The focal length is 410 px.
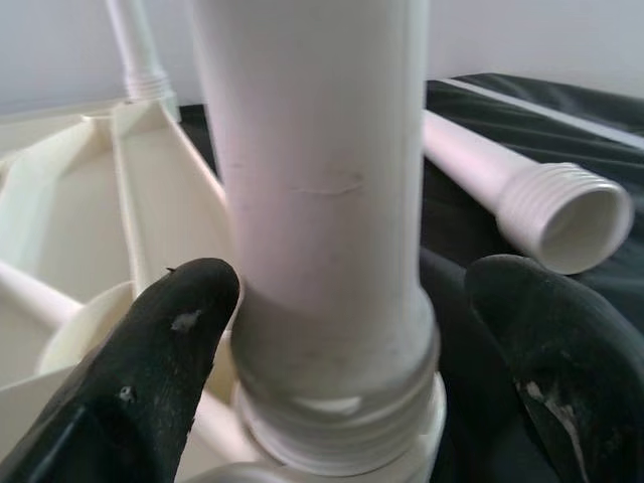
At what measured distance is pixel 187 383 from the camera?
72 millimetres

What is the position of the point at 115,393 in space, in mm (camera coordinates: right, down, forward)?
(-29, 23, 58)

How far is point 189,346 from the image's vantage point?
74 millimetres

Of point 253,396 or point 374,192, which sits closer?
point 374,192

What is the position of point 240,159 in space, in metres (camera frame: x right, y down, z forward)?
(-0.013, -0.012, 0.065)

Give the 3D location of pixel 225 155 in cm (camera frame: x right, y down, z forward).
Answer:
(-1.6, -1.3, 6.8)

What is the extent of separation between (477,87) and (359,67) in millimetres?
624

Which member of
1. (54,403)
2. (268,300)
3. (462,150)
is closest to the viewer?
(54,403)

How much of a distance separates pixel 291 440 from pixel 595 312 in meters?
0.063

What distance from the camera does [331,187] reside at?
6.1cm

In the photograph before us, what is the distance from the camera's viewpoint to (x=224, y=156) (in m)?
0.068

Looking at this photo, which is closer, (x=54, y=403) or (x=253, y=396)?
(x=54, y=403)

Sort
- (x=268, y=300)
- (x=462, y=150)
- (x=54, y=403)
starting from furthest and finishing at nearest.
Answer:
1. (x=462, y=150)
2. (x=268, y=300)
3. (x=54, y=403)

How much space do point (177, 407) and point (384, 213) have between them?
4.7cm

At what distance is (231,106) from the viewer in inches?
2.42

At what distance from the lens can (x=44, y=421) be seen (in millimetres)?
54

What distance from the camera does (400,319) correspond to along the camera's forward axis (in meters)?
0.081

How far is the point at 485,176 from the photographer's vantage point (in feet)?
0.822

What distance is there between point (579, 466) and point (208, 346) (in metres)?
0.067

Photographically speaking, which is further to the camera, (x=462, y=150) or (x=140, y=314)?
(x=462, y=150)

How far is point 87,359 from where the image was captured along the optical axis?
63 millimetres

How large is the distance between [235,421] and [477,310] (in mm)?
67

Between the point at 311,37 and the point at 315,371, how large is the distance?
0.191ft
